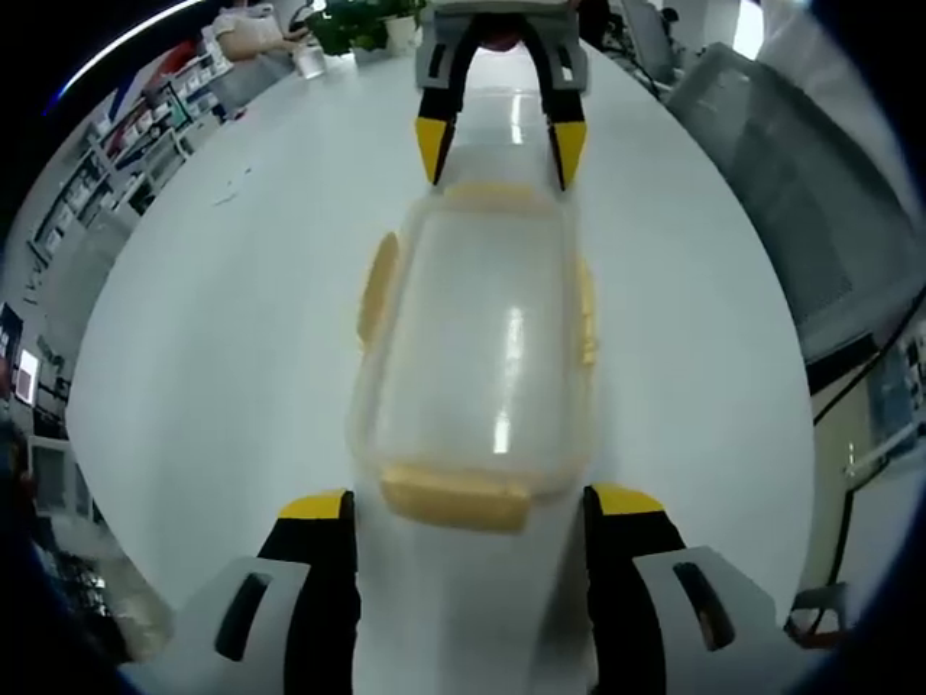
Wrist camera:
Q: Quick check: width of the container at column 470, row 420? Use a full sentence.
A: The span of the container at column 470, row 420 from edge to edge is 12.0 centimeters.
